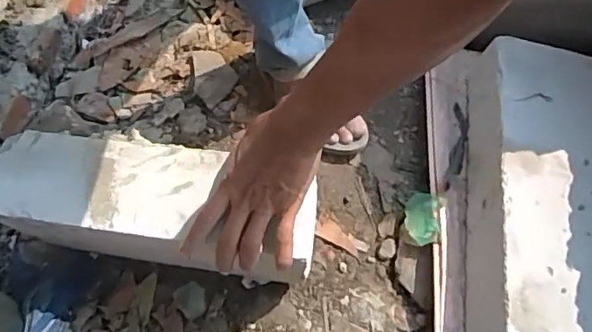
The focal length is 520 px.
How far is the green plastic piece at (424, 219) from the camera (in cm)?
72.0
